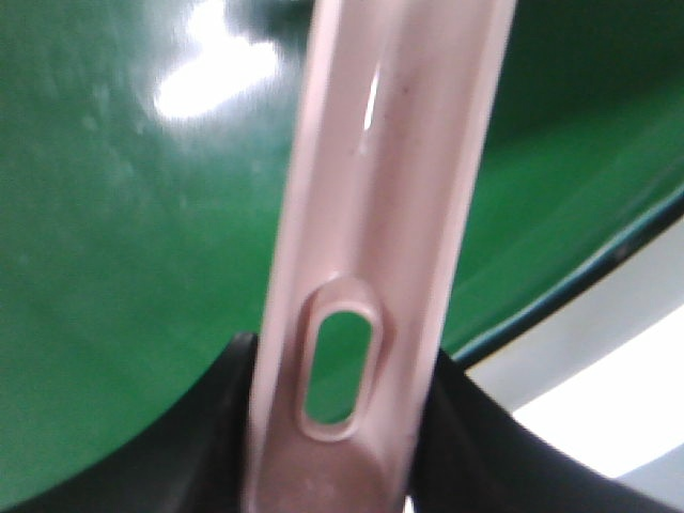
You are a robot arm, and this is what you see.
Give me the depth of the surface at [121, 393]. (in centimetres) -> Close to 27.8 centimetres.
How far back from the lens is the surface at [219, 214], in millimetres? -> About 215 millimetres from the camera.
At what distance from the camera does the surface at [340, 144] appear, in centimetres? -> Close to 10.7 centimetres.
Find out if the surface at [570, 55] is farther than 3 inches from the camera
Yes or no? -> Yes.
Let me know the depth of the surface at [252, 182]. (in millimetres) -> Somewhere near 206 millimetres.
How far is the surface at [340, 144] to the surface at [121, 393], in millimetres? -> Approximately 227 millimetres.
